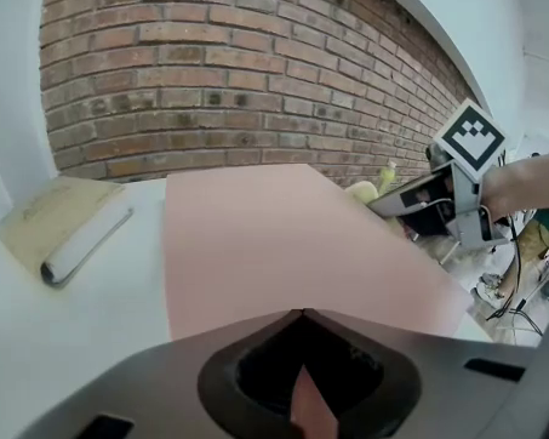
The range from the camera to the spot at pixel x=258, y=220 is 17 cm.
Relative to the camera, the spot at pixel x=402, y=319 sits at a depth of 11 cm.
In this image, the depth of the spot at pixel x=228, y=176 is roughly 24 cm.
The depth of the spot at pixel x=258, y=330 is 8 cm.
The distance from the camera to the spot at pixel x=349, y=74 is 54 cm.
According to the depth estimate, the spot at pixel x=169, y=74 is 38 cm from the camera.
